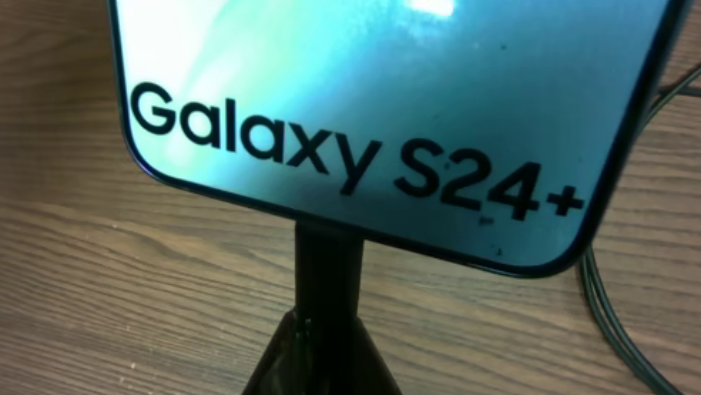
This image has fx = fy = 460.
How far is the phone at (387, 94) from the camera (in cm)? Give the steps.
Real size ≈ 7.2 cm
Endpoints: (120, 94), (651, 94)
Size in pixels = 651 - 120 = 531 px
Depth = focal length × real size / size in pixels = 460 × 7.2 / 531 = 6.2 cm
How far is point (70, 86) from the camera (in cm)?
32.2
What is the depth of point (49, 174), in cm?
31.2
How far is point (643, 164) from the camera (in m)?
0.276
